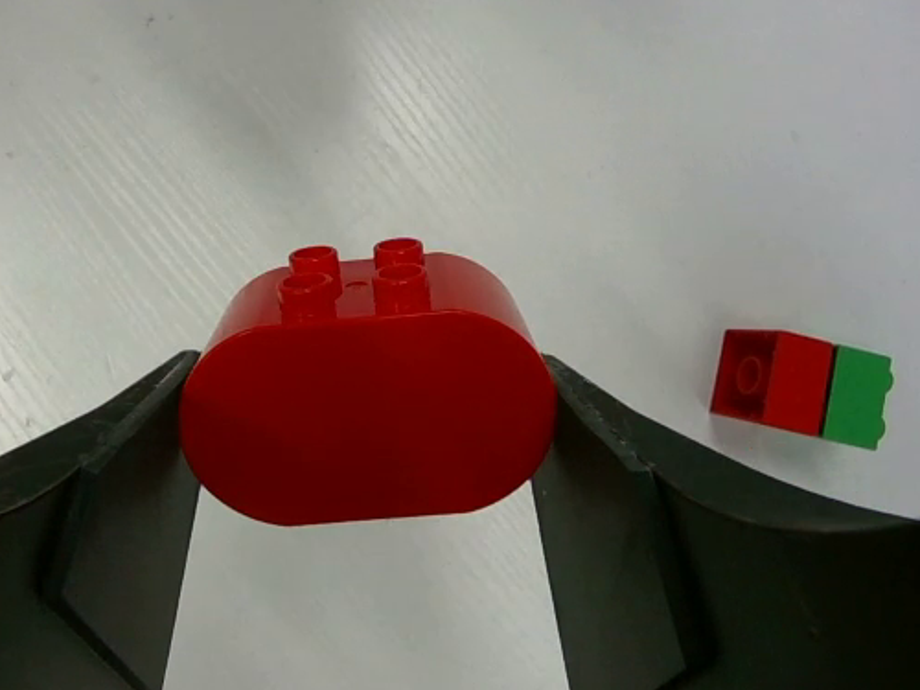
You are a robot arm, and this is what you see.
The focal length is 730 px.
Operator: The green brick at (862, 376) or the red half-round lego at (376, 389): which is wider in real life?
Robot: red half-round lego
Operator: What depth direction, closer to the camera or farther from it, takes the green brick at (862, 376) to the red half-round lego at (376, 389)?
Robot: closer
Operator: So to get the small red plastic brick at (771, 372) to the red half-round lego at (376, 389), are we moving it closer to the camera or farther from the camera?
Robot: closer
